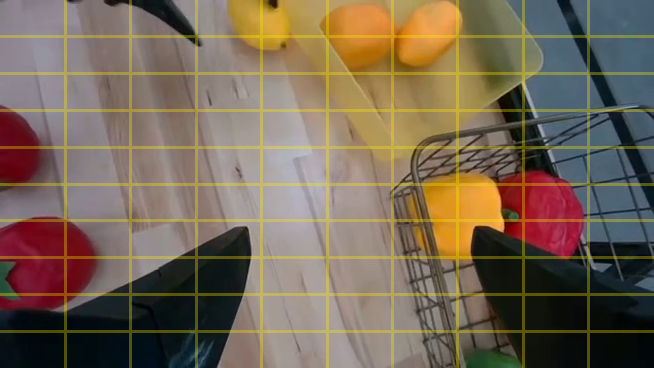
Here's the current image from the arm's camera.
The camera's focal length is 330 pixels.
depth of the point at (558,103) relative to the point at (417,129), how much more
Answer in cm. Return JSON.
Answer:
{"answer_cm": 111.1}
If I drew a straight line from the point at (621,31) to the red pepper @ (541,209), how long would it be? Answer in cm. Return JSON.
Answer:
{"answer_cm": 198.4}
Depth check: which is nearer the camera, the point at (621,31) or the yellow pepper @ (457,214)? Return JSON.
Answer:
{"answer": "yellow pepper @ (457,214)"}
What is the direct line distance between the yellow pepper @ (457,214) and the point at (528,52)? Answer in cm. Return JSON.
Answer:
{"answer_cm": 19.0}
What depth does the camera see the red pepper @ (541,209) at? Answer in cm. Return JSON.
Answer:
{"answer_cm": 28.9}
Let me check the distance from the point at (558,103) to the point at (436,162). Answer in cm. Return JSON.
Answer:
{"answer_cm": 147.2}
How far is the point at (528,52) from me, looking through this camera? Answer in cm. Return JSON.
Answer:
{"answer_cm": 32.7}
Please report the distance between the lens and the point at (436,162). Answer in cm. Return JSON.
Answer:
{"answer_cm": 35.5}
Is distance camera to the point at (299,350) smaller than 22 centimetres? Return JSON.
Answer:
{"answer": false}
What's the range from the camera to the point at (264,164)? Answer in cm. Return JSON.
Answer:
{"answer_cm": 31.9}
